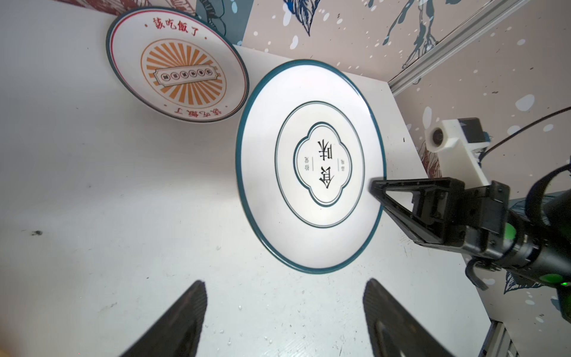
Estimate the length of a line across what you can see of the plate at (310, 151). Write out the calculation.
Actual size: about 17.1 cm
Opposite edges: (310, 60), (310, 272)
Size in the image = 272 - 60 = 212 px
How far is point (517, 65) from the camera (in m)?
0.480
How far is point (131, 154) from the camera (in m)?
0.228
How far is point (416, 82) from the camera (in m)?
0.664
